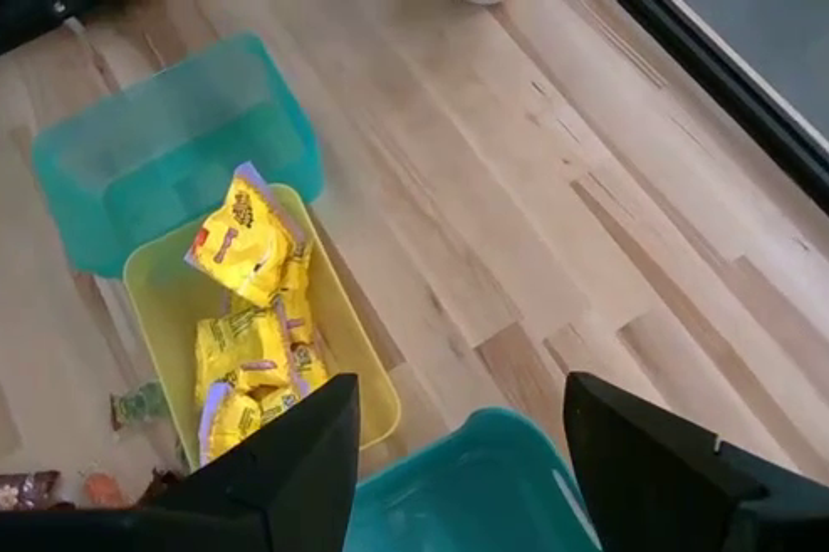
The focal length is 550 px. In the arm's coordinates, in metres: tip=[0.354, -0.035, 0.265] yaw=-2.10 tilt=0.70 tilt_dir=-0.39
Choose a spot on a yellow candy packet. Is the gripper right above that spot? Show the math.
Yellow candy packet: pixel (242, 245)
Spot straight below the gripper: (481, 461)
Error right in the picture ~ -0.147 m
Error up in the picture ~ 0.131 m
Picture right, in the arm's axes = (cos(yaw), sin(yaw)) = (cos(-2.10), sin(-2.10)) = (-0.505, -0.863)
Picture up, in the arm's axes = (-sin(yaw), cos(yaw)) = (0.863, -0.505)
Move = error right * picture right + error up * picture up = -0.147 * (-0.505, -0.863) + 0.131 * (0.863, -0.505) = (0.187, 0.061) m
New position = tip + move = (0.354, -0.035) + (0.187, 0.061) = (0.541, 0.026) m
Length of the move = sqrt(0.187**2 + 0.061**2) = 0.197 m
Lined up (within 0.02 m)? 0.197 >= 0.02, so no
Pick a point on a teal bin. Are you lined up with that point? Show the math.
Teal bin: pixel (136, 160)
Spot straight below the gripper: (481, 461)
Error right in the picture ~ -0.277 m
Error up in the picture ~ 0.241 m
Picture right, in the arm's axes = (cos(yaw), sin(yaw)) = (cos(-2.10), sin(-2.10)) = (-0.505, -0.863)
Picture up, in the arm's axes = (-sin(yaw), cos(yaw)) = (0.863, -0.505)
Move = error right * picture right + error up * picture up = -0.277 * (-0.505, -0.863) + 0.241 * (0.863, -0.505) = (0.348, 0.117) m
New position = tip + move = (0.354, -0.035) + (0.348, 0.117) = (0.702, 0.082) m
Length of the move = sqrt(0.348**2 + 0.117**2) = 0.367 m
Lined up (within 0.02 m)? 0.367 >= 0.02, so no
